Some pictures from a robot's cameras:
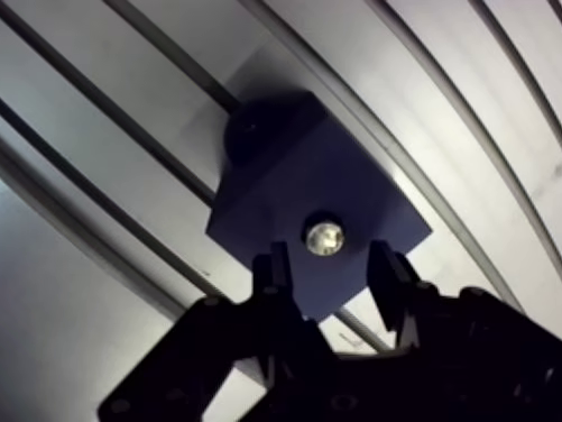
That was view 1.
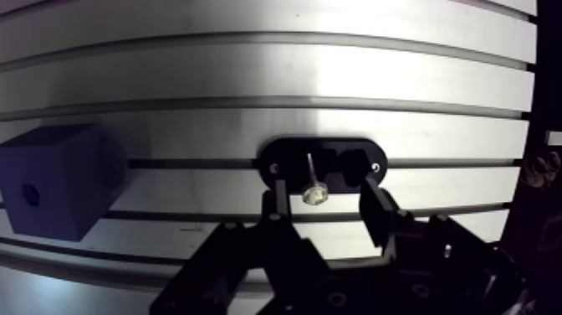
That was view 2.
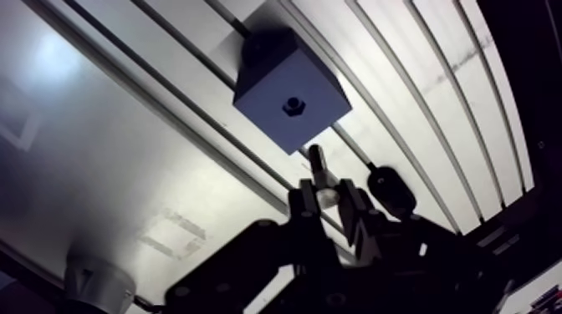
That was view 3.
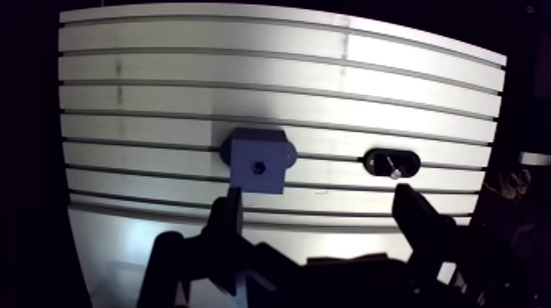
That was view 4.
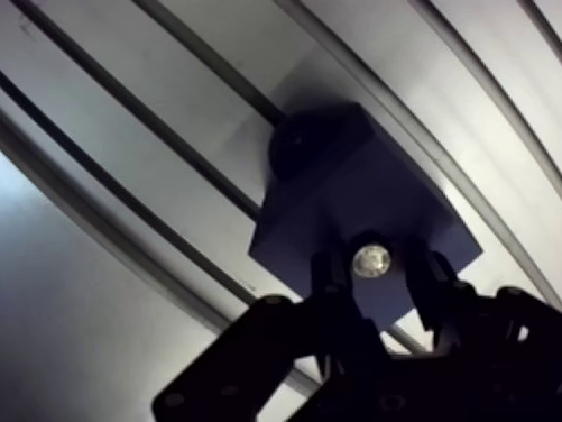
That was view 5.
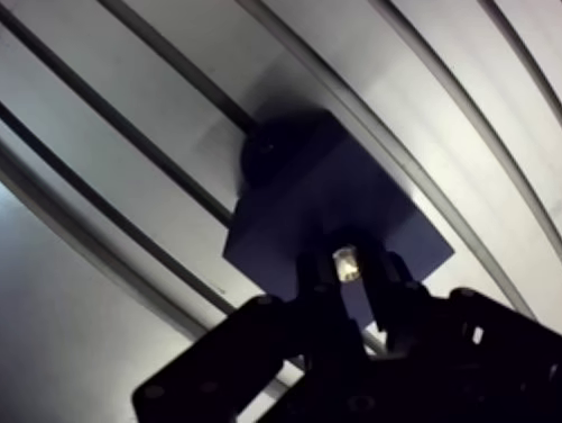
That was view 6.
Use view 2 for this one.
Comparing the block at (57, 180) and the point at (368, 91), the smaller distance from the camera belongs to the block at (57, 180).
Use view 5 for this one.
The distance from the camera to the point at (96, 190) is 25.7 cm.
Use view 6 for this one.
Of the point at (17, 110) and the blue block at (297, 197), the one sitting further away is the point at (17, 110).
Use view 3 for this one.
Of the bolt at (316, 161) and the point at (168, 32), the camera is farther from the point at (168, 32).
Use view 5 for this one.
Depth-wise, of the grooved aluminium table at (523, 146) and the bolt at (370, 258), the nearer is the bolt.
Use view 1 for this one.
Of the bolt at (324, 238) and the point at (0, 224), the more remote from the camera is the point at (0, 224).
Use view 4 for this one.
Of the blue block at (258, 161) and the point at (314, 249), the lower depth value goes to the blue block at (258, 161).
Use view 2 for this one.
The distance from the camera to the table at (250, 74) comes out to 23.6 cm.
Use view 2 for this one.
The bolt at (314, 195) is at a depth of 21.0 cm.
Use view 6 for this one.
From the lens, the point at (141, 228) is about 26.0 cm away.
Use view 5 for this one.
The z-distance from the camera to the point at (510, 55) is 20.3 cm.
